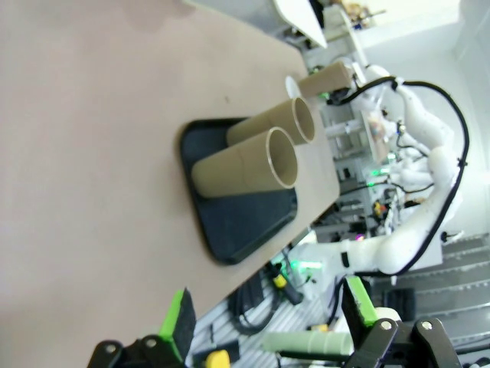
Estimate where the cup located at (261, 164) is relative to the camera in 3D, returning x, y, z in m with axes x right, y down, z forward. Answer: [0.021, -0.030, 0.353]
